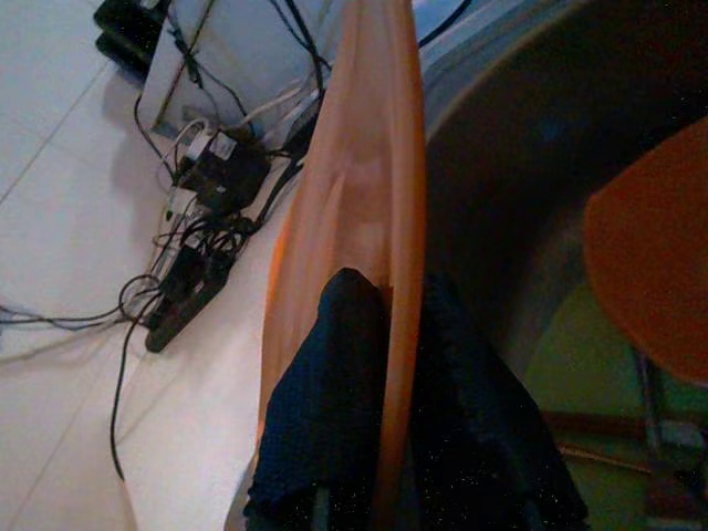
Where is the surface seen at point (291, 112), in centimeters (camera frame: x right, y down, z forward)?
(-9.9, -23.4, 69.6)

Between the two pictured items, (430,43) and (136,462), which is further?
(136,462)

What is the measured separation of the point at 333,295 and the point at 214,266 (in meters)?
0.615

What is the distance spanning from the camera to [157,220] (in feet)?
2.874

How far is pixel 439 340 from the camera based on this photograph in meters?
0.068

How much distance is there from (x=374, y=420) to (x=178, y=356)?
0.693m

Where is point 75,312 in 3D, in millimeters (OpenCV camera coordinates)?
(-501, 92, 794)

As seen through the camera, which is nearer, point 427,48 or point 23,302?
point 427,48

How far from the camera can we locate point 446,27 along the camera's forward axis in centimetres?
44.2

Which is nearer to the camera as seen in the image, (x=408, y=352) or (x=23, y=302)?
(x=408, y=352)

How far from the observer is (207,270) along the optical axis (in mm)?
650

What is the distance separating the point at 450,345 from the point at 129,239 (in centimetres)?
90.3

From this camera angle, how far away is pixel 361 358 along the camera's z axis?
0.217 ft

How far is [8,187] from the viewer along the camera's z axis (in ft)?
2.515

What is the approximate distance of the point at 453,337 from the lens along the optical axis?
67mm

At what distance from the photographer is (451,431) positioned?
6.0 cm

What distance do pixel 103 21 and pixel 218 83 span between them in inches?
8.88
